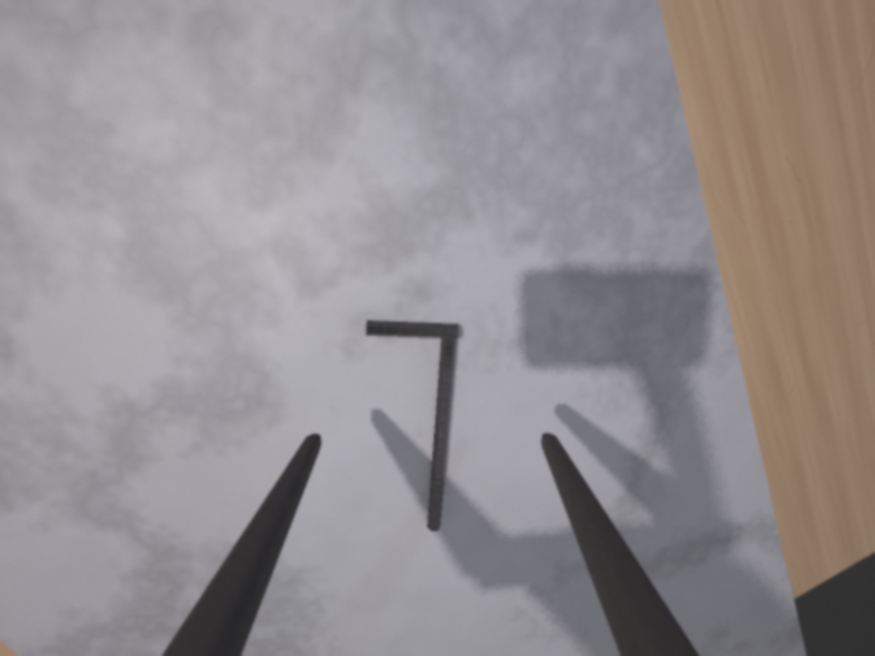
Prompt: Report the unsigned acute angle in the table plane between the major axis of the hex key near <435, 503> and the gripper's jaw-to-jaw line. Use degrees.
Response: about 86 deg

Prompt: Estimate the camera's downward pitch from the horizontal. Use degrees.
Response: about 74 deg

